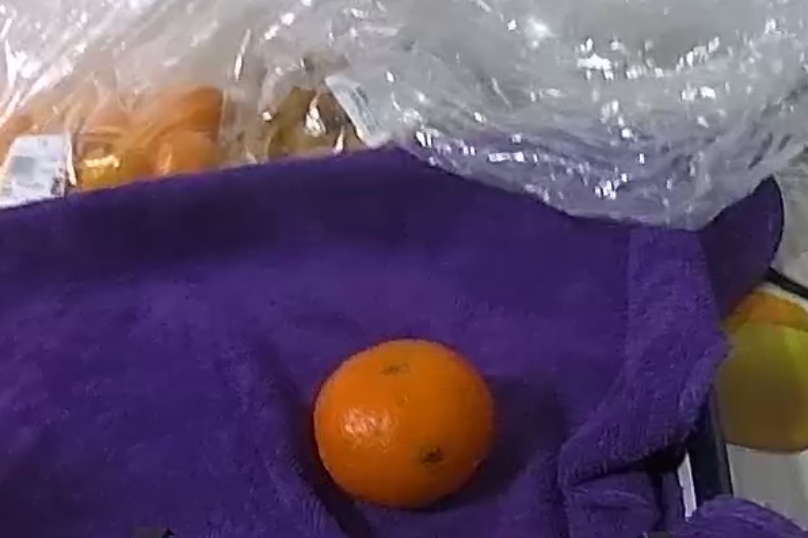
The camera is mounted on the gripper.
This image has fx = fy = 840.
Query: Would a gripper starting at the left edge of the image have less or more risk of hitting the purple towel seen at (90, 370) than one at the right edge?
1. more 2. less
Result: 1. more
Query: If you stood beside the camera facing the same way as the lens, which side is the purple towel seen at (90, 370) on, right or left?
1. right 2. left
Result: 2. left
